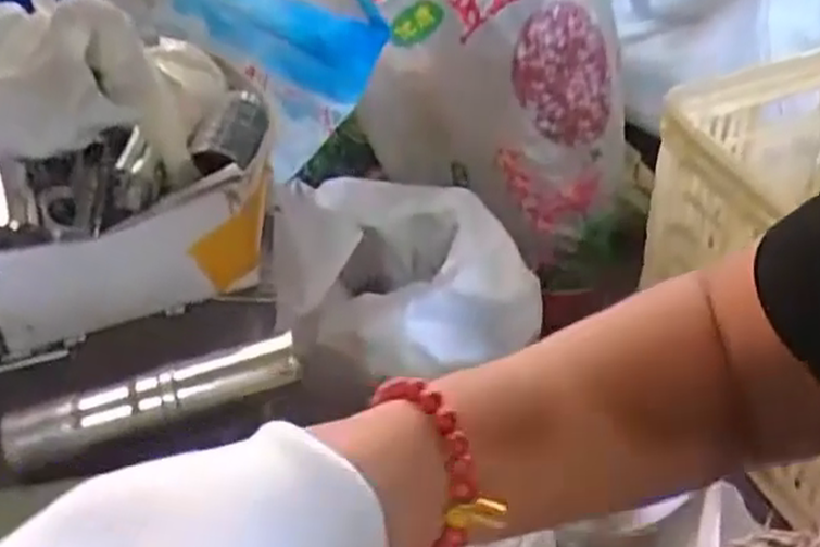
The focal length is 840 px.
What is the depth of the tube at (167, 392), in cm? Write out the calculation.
Edges: (0, 447), (296, 358)
Physical span: about 13.4 cm
Apparent span = sqrt((296 - 0)^2 + (447 - 358)^2) = 309 px
Distance from the camera = focal length * physical span / apparent span = 840 * 13.4 / 309 = 36.4 cm
